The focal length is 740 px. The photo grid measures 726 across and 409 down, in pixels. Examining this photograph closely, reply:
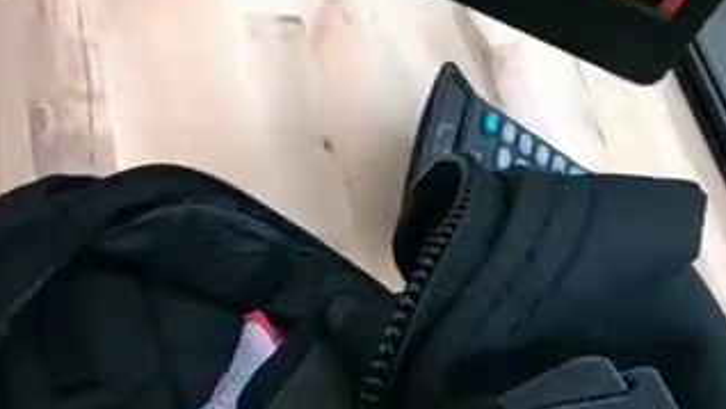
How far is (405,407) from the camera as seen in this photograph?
0.09 metres

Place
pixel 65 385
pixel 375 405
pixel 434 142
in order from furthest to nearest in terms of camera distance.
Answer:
1. pixel 434 142
2. pixel 65 385
3. pixel 375 405

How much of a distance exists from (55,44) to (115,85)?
0.04 metres

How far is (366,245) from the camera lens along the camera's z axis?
1.436 ft

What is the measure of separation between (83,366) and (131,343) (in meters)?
0.03

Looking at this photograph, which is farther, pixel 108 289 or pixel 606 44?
pixel 606 44

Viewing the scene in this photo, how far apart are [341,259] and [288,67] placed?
13.8 centimetres

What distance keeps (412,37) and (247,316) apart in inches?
9.76

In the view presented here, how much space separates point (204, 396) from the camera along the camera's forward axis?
13.82 inches

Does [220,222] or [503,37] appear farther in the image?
[503,37]

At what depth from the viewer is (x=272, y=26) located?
48.1 cm

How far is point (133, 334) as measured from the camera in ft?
1.14

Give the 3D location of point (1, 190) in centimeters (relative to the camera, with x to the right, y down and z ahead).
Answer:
(-18.4, -0.7, 36.2)

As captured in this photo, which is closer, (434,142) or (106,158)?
(106,158)

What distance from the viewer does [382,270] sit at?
0.43 metres

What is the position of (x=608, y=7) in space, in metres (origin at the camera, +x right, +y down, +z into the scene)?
(0.123, -0.099, 0.394)

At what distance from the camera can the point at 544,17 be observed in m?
0.40

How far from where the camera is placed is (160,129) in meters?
0.41

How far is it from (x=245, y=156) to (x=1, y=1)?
0.16 metres

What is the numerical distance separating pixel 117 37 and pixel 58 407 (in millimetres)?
219

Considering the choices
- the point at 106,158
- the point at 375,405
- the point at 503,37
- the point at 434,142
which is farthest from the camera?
the point at 503,37

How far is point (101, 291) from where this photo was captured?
35.1 cm

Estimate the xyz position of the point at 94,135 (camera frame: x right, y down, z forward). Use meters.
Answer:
(-0.147, -0.037, 0.396)
